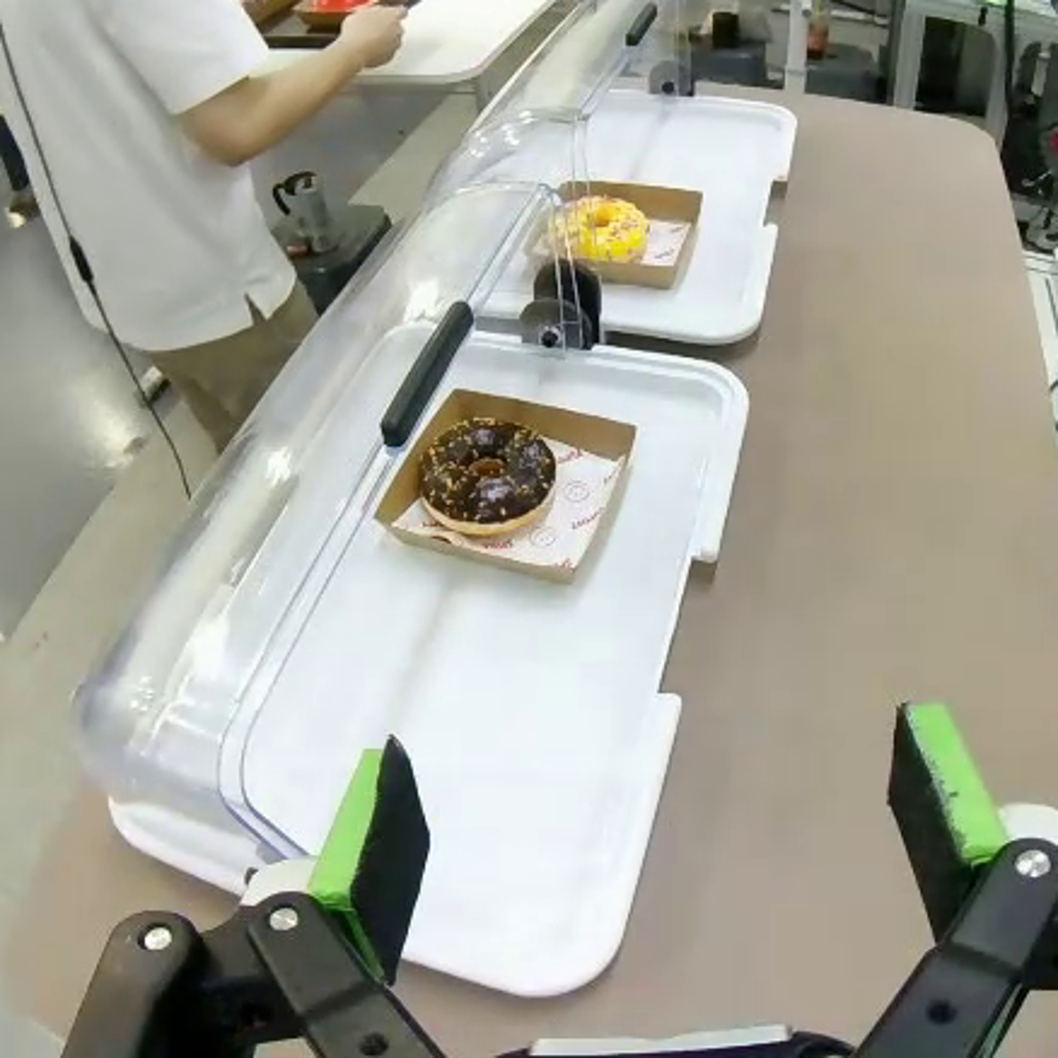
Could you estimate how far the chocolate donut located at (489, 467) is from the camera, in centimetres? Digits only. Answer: 58.2
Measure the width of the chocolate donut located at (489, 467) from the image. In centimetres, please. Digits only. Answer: 8.9
